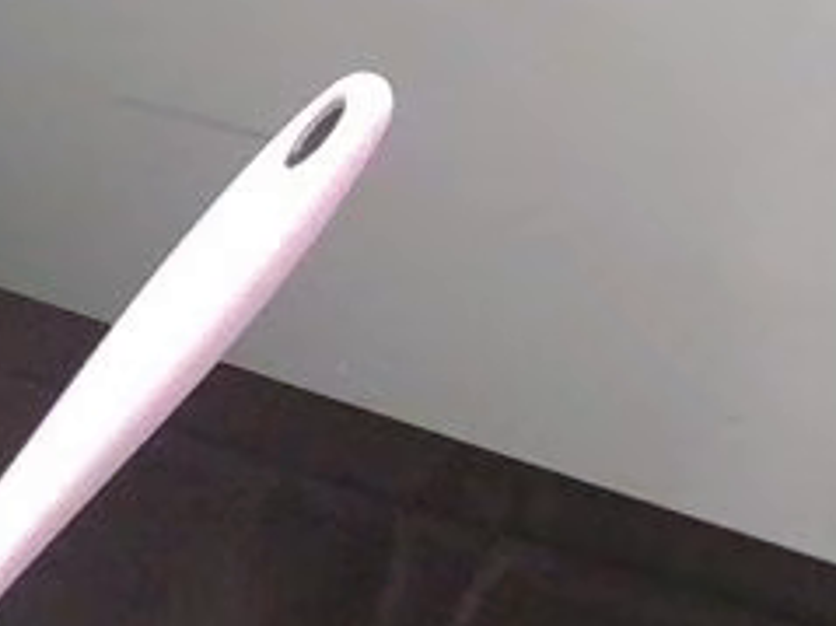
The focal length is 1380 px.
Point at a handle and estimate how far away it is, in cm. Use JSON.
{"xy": [253, 236], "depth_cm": 17.6}
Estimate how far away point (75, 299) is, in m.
0.833
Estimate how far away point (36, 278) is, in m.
0.837
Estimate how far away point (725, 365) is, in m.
0.718
